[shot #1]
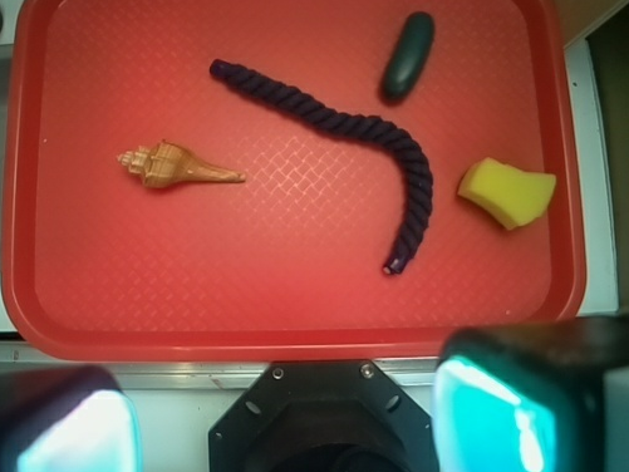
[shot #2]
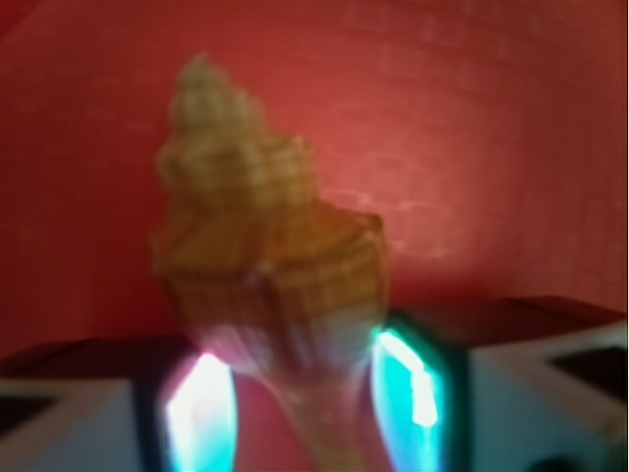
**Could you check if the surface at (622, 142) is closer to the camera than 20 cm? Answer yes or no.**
yes

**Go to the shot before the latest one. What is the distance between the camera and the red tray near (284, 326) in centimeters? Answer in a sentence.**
Along the camera's viewing axis, the red tray near (284, 326) is 28.9 cm out.

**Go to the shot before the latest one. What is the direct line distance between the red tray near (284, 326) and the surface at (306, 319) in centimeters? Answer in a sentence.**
As the crow flies, the red tray near (284, 326) to the surface at (306, 319) is 1.7 cm.

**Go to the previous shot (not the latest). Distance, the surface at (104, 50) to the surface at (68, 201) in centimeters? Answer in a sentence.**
Taking depth into account, the surface at (104, 50) and the surface at (68, 201) are 11.9 cm apart.

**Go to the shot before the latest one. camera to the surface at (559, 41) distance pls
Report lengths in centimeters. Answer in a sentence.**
The surface at (559, 41) sits 31.1 cm from the camera.

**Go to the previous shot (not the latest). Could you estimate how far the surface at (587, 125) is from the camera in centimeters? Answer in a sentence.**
The distance from the camera to the surface at (587, 125) comes out to 32.7 cm.

